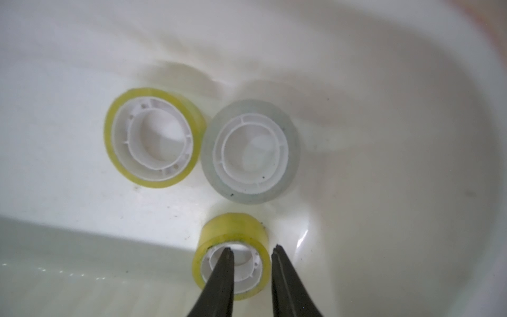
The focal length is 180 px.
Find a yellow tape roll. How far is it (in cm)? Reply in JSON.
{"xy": [154, 172], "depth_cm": 8.5}
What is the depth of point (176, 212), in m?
0.108
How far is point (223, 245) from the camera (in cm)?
9.7
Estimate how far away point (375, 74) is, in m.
0.094
